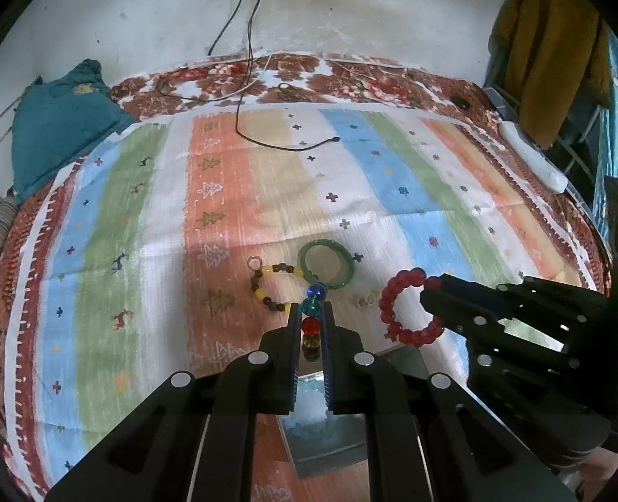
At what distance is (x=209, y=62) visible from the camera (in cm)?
63.8

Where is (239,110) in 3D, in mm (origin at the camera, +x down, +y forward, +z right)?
(-351, 533, -175)

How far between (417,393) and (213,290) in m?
0.263

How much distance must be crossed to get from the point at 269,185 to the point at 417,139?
43.9 cm

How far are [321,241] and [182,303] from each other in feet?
0.658

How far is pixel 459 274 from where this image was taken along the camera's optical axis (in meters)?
0.344

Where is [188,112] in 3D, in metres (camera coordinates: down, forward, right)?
(-0.352, 0.511, -0.308)

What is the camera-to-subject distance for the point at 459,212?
0.423 meters

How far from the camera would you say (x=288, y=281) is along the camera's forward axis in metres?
0.306

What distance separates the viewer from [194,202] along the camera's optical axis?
35.5 cm

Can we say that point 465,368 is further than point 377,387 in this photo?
Yes

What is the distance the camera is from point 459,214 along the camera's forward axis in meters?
0.419

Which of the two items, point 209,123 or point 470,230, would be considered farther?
point 209,123

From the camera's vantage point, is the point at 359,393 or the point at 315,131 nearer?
the point at 359,393

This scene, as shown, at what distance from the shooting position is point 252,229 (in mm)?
342

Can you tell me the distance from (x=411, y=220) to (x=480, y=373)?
33.6 cm

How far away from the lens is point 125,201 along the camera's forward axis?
1.117 ft

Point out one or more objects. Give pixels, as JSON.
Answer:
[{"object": "teal pillow", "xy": [58, 120]}, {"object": "yellow-and-brown bracelet", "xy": [271, 283]}, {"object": "small ring", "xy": [255, 262]}, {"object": "red bracelet", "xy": [407, 307]}, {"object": "black cable", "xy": [293, 149]}, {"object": "white power strip", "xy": [533, 157]}]
